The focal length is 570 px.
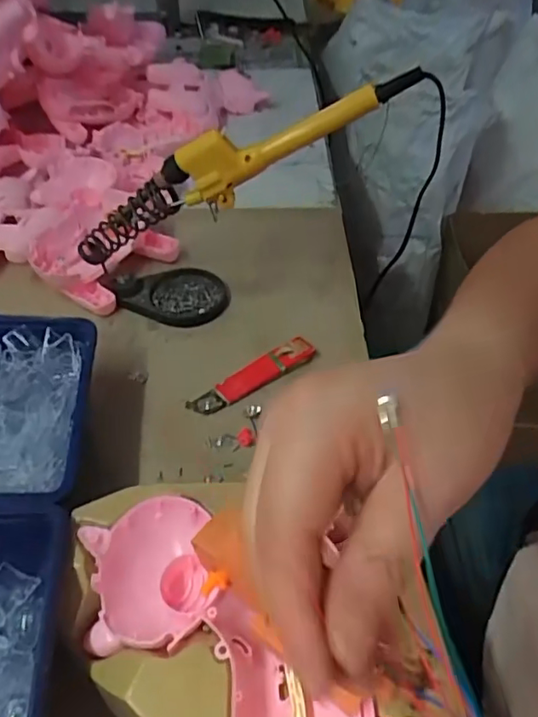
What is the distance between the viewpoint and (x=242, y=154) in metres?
0.396

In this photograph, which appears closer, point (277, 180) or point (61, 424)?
point (61, 424)

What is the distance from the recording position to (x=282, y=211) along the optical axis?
0.565 metres

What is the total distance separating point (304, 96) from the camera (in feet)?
2.586

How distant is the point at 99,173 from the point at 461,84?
720mm

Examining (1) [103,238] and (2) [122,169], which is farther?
(2) [122,169]

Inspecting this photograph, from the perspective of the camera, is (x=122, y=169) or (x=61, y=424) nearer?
(x=61, y=424)

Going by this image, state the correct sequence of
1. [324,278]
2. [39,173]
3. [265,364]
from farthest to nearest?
[39,173] → [324,278] → [265,364]

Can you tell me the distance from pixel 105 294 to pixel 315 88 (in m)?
0.477

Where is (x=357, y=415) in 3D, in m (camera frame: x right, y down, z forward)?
(0.024, 0.016, 0.156)

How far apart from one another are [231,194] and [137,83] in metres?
0.362

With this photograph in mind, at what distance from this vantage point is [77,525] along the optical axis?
29.3 cm

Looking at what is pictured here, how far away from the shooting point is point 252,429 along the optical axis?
0.391m

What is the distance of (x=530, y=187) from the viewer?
1011 mm

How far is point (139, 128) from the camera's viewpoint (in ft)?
2.164

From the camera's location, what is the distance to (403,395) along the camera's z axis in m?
0.162

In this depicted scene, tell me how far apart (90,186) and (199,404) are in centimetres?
25.8

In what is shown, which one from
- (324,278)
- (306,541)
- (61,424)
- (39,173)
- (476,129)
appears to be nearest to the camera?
(306,541)

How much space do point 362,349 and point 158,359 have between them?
0.162 m

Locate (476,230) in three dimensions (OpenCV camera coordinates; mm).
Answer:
(355, -219, 971)

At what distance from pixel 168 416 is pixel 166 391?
2.7 cm

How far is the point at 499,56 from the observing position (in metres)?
1.007

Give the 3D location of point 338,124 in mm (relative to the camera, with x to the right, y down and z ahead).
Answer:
(48, -161, 392)
